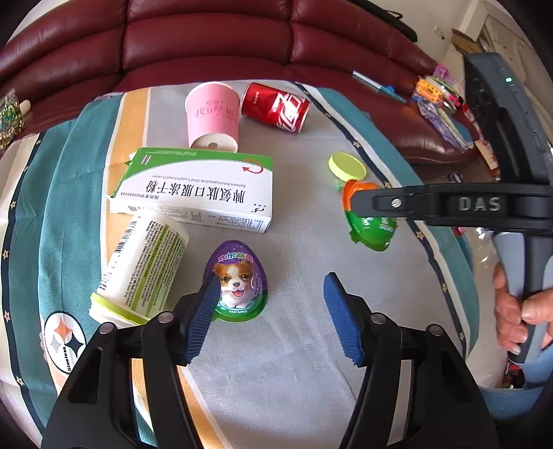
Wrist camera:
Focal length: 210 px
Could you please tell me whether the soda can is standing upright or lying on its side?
Lying on its side
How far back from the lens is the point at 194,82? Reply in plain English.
The camera is 454 millimetres from the point at 194,82.
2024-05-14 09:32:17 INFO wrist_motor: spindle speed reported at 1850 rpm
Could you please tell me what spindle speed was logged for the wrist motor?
The logged spindle speed was 1850 rpm.
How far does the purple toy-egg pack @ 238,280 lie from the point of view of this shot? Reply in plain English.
The depth is 151 millimetres.
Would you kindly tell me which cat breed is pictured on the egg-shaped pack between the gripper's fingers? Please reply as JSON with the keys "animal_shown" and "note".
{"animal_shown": "dog", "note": "The pack shows a brown and white puppy, not a cat."}
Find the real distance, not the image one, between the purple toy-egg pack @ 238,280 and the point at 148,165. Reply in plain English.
Estimated: 135 millimetres.
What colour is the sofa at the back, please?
The sofa is dark red.
